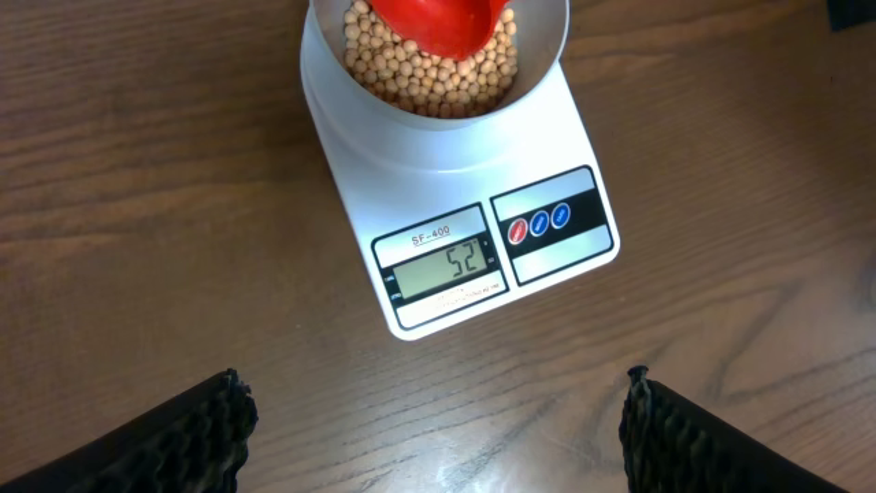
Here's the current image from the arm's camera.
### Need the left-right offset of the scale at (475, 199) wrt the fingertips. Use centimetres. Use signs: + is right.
2.0

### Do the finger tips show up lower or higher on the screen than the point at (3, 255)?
lower

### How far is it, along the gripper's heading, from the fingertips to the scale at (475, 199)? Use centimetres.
17.3

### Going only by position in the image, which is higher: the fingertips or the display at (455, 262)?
the display at (455, 262)

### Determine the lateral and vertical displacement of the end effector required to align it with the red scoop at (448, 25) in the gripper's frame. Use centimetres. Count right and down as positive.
[0.4, -7.4]

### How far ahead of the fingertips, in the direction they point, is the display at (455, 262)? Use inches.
6.2

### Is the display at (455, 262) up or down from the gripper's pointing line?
down

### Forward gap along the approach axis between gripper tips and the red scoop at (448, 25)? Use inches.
7.1

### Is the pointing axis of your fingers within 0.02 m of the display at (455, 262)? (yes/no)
no

